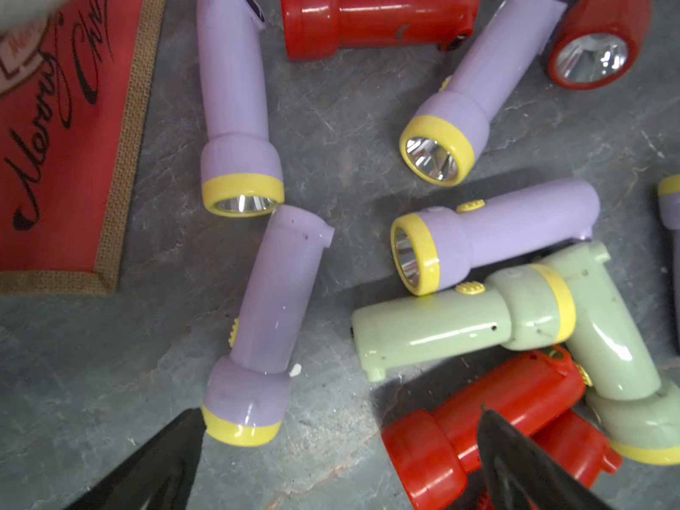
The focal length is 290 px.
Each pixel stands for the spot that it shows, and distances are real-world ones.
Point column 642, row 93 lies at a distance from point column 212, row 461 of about 0.387 metres.
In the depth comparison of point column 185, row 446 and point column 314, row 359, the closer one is point column 185, row 446.
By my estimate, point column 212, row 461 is 0.184 metres from the camera.
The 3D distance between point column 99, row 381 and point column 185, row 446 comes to 0.149 metres.
